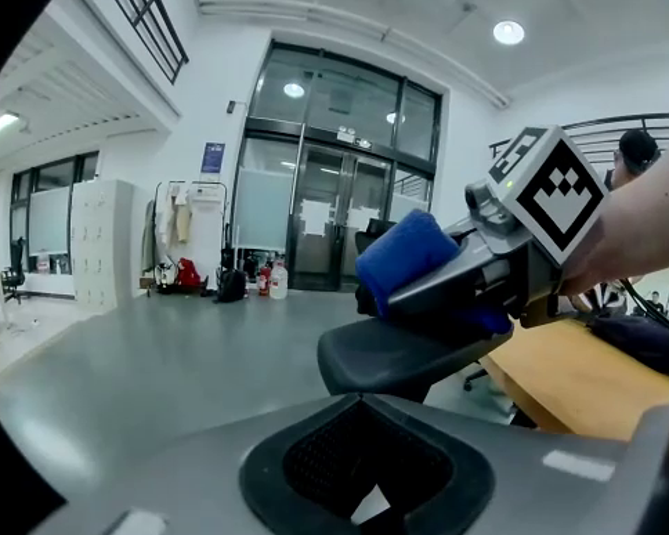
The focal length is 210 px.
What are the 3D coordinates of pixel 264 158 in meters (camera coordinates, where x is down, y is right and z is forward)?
(-1.727, -1.110, 3.113)

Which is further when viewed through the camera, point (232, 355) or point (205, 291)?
point (205, 291)

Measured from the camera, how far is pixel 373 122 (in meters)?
3.419

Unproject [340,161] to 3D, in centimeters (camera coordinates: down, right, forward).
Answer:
(-177.1, 7.8, 332.7)

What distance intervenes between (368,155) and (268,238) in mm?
2172

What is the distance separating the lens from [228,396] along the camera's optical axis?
101.0 cm

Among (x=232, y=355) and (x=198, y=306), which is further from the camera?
(x=198, y=306)

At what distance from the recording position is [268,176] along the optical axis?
10.381ft

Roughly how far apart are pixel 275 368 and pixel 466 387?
4.749 feet

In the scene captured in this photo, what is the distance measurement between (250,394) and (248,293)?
212.1 centimetres

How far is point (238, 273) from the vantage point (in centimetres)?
259.2

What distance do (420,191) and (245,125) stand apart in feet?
10.718

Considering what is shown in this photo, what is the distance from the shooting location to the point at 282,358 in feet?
4.798

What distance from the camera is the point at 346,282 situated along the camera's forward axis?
362.1 centimetres

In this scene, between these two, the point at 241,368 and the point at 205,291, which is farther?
the point at 205,291

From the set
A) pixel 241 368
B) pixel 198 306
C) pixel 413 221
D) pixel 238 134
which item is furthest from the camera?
pixel 238 134

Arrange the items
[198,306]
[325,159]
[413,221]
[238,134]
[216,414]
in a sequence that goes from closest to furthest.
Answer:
[413,221], [216,414], [198,306], [238,134], [325,159]

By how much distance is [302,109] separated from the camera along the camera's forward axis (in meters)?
3.134

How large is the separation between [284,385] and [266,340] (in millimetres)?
608

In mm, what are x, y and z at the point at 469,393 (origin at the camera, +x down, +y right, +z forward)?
(933, 1003, 1193)

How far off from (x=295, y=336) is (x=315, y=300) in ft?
3.894

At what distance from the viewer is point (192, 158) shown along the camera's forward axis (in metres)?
2.563

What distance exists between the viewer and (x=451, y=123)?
10.886ft
